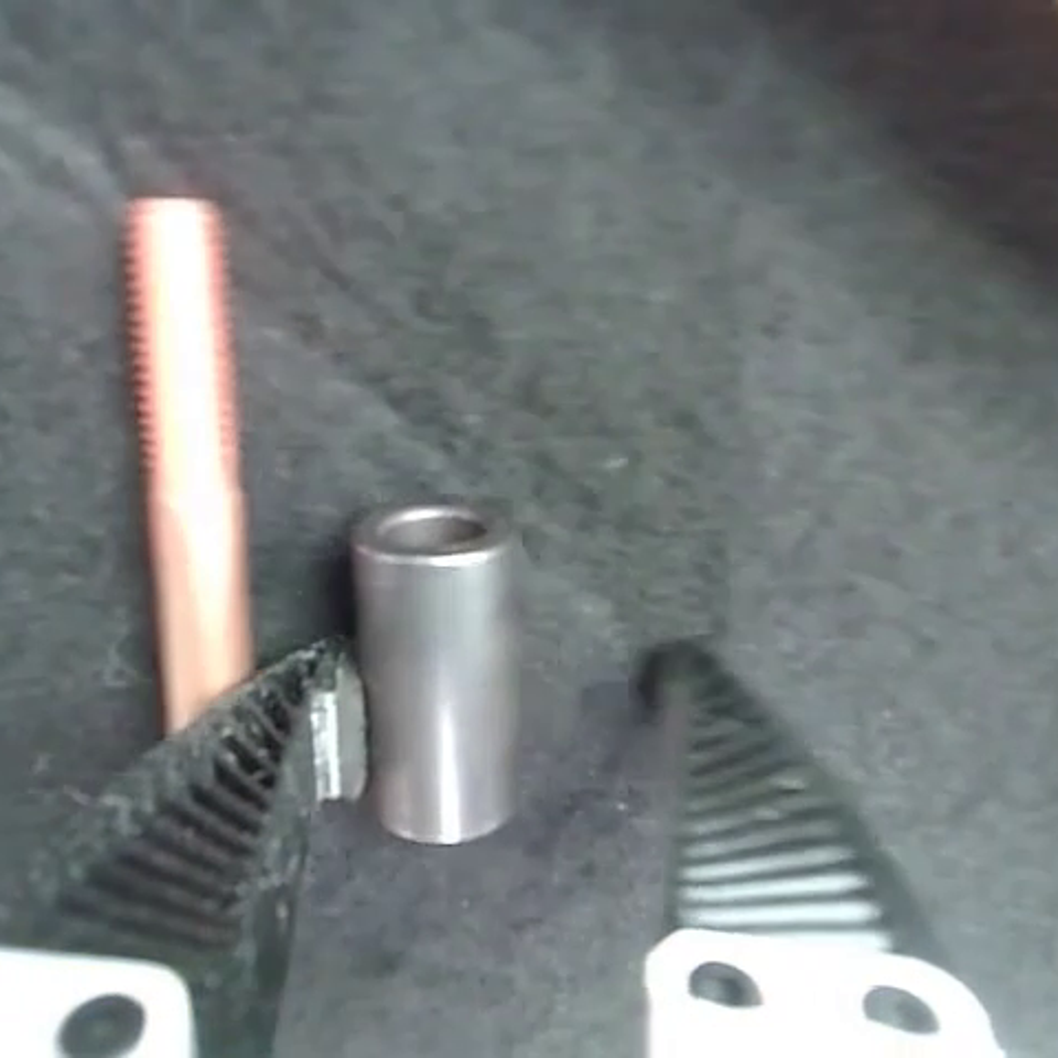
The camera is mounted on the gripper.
(1) Can you estimate how wide the dark metal sleeve at (437,668) actually is, in centimeters? Use a full sentence.
Solution: A grasp on the dark metal sleeve at (437,668) requires a jaw opening of about 1.9 centimeters.
(2) How far into the scene is the copper bolt at (190,569), counting from the camera, in centimeters? Use a full sentence.
Solution: The copper bolt at (190,569) sits 12.1 centimeters from the camera.
(3) What is the maximum extent of the dark metal sleeve at (437,668), in centimeters? Use a full sentence.
Solution: The longest side of the dark metal sleeve at (437,668) is approximately 4.1 centimeters.
